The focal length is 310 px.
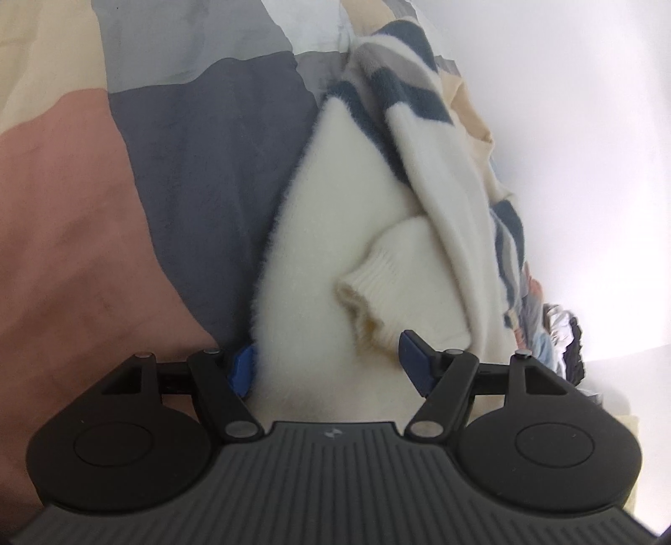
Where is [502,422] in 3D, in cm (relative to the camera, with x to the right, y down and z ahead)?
(3.8, 3.6, 5.8)

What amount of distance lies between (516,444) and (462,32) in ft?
4.606

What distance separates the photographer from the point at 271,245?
156 mm

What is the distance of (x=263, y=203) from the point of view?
159 mm

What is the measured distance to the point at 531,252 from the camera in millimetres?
1253

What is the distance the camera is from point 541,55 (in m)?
0.832

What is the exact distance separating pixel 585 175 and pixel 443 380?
1.381 meters

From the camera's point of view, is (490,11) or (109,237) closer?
(109,237)

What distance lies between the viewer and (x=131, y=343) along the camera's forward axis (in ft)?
0.311

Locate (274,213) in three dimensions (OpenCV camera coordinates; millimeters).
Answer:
(-32, -27, 163)

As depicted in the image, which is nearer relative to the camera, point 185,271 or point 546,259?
point 185,271

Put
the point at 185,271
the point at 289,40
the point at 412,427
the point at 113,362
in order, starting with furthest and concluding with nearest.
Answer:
the point at 289,40 > the point at 185,271 > the point at 113,362 > the point at 412,427

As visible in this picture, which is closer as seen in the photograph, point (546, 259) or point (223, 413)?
point (223, 413)

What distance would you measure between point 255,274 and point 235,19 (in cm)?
17.6

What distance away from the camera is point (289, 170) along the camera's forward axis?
178 millimetres

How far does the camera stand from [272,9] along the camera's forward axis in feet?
0.632

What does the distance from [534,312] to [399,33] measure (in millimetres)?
753

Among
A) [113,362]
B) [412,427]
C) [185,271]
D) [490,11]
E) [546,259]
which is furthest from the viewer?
[546,259]

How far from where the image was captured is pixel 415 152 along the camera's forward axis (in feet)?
0.758

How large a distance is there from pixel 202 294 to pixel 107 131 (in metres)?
0.081

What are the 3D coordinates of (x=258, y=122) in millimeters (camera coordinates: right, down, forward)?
(-43, -81, 165)

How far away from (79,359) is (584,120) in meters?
1.444

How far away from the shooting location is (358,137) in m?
0.224
